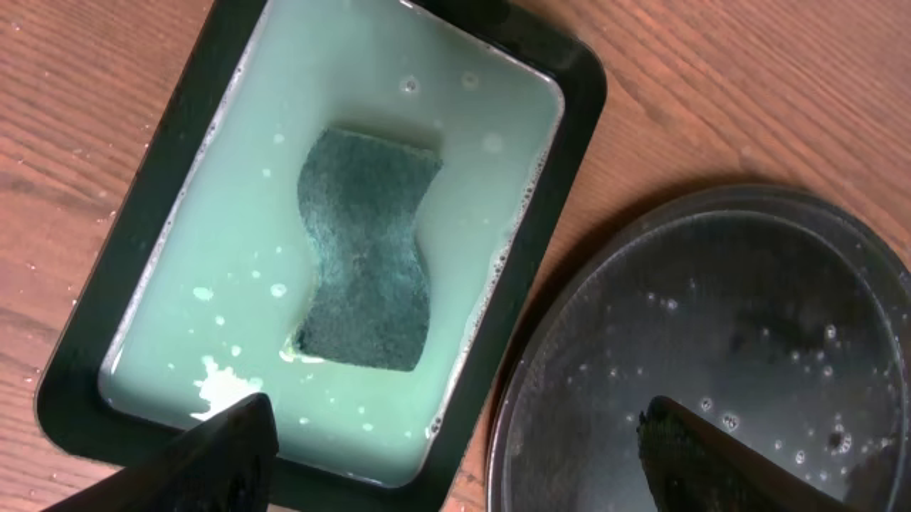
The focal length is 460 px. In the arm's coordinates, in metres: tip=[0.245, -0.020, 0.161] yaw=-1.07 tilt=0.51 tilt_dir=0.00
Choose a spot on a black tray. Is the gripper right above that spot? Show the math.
Black tray: at (96, 433)
Where the gripper would land: (383, 318)
Offset right in the picture ≈ -0.129 m
Offset up in the picture ≈ -0.050 m
Picture right, in the arm's axes = (cos(yaw), sin(yaw)) = (cos(-1.07), sin(-1.07)) = (0.480, -0.877)
Picture up, in the arm's axes = (-sin(yaw), cos(yaw)) = (0.877, 0.480)
Move = offset right × picture right + offset up × picture up = -0.129 × (0.480, -0.877) + (-0.050) × (0.877, 0.480) = (-0.106, 0.089) m
Target = tip + move = (0.245, -0.020) + (-0.106, 0.089) = (0.139, 0.069) m
Distance to move = √((-0.106)² + 0.089²) = 0.138 m
Lined up (within 0.02 m)? 0.138 ≥ 0.02, so no
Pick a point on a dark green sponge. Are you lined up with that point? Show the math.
Dark green sponge: at (367, 175)
Where the gripper would land: (383, 318)
Offset right in the picture ≈ -0.009 m
Offset up in the picture ≈ 0.071 m
Picture right, in the arm's axes = (cos(yaw), sin(yaw)) = (cos(-1.07), sin(-1.07)) = (0.480, -0.877)
Picture up, in the arm's axes = (-sin(yaw), cos(yaw)) = (0.877, 0.480)
Move = offset right × picture right + offset up × picture up = -0.009 × (0.480, -0.877) + 0.071 × (0.877, 0.480) = (0.058, 0.042) m
Target = tip + move = (0.245, -0.020) + (0.058, 0.042) = (0.303, 0.022) m
Distance to move = √(0.058² + 0.042²) = 0.072 m
Lined up (within 0.02 m)? 0.072 ≥ 0.02, so no
